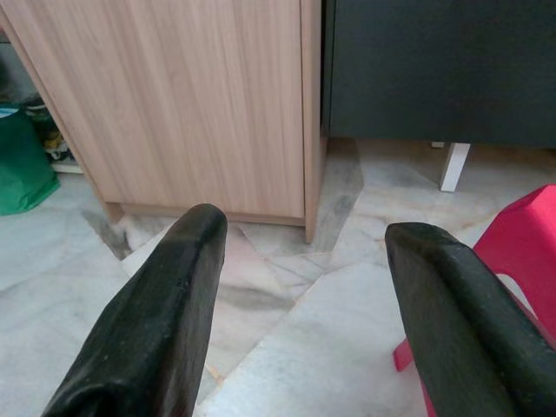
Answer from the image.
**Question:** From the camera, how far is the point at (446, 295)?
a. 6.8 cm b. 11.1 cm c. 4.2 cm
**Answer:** a.

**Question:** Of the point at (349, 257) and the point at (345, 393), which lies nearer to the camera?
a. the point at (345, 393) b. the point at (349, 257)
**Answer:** a.

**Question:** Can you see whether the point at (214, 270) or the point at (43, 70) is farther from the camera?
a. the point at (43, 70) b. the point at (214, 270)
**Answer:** a.

